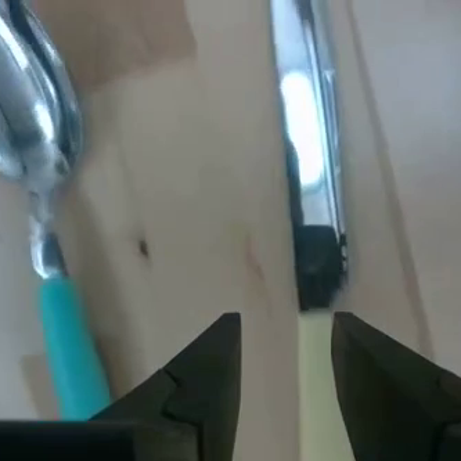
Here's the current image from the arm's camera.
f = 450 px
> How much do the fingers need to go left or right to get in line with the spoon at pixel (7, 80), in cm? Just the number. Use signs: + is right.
-7.6
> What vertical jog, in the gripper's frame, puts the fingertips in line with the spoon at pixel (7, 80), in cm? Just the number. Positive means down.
-5.6
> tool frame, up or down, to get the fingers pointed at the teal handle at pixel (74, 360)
down
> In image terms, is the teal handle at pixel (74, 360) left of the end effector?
Yes
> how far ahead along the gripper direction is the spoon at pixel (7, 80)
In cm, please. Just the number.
3.5
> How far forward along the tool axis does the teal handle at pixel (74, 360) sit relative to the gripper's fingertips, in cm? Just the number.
2.0
